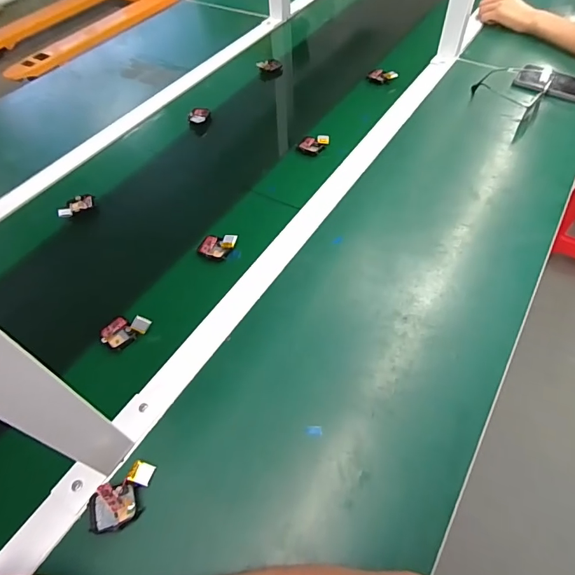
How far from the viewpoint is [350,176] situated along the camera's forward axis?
66.5 cm

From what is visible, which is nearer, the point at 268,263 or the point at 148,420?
the point at 148,420

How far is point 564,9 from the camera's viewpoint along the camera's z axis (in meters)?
1.010

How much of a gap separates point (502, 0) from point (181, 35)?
805mm

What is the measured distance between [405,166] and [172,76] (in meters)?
0.580

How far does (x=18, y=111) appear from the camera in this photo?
84.1cm

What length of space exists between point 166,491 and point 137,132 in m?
0.591

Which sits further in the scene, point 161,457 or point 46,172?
point 46,172

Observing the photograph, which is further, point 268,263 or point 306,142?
point 306,142

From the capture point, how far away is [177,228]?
854 mm

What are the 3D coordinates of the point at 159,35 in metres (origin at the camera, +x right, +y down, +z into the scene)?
(-0.336, -0.665, 1.078)

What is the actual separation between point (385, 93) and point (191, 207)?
46.8 centimetres

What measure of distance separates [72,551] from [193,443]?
137mm

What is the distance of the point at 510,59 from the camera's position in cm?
91.3

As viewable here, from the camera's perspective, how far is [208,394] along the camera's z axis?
46.6 cm

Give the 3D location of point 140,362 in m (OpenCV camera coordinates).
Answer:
(-0.182, 0.093, 0.506)

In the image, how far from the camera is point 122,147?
694 mm

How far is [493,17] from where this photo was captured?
3.024ft

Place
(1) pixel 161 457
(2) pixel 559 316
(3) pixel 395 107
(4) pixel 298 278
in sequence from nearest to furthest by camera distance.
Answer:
(1) pixel 161 457 → (4) pixel 298 278 → (3) pixel 395 107 → (2) pixel 559 316

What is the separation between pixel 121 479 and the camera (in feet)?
1.340

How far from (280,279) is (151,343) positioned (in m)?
0.185

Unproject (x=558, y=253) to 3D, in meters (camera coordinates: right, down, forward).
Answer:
(0.903, -0.114, 1.364)

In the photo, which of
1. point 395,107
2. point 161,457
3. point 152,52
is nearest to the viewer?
point 161,457
